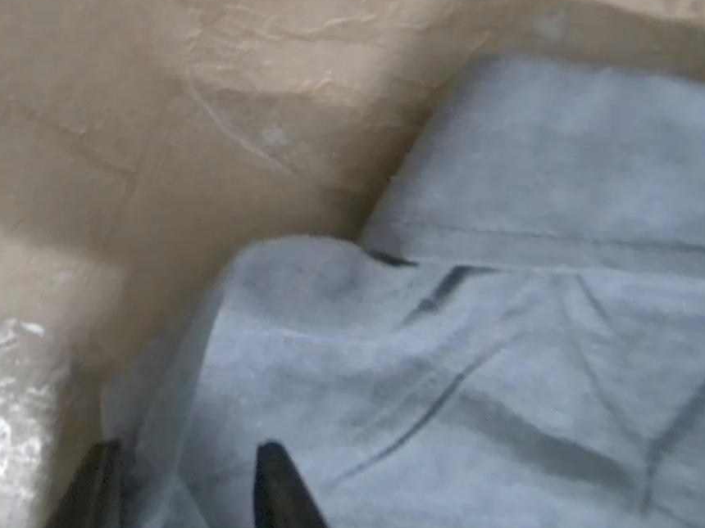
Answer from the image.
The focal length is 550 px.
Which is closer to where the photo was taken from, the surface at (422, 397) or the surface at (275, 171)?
Between the surface at (422, 397) and the surface at (275, 171), the one more in the foreground is the surface at (275, 171).
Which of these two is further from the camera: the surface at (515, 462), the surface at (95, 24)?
Between the surface at (515, 462) and the surface at (95, 24), the greater distance from the camera belongs to the surface at (515, 462).
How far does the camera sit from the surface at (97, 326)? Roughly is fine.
The estimated depth of the surface at (97, 326) from the camera is 5 in.
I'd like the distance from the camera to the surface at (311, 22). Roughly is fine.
From the look of it, the surface at (311, 22) is 4 in from the camera.
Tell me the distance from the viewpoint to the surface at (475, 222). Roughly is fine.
From the look of it, the surface at (475, 222) is 5 in from the camera.
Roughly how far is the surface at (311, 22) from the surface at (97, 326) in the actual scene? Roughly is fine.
Between the surface at (311, 22) and the surface at (97, 326), the distance is 3 in.
